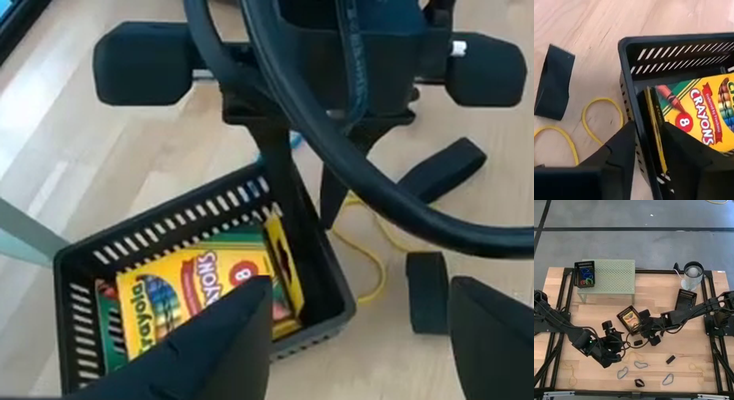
### The basket at (196, 293) within 31 cm of the fingers' ends? (Y/N)
Y

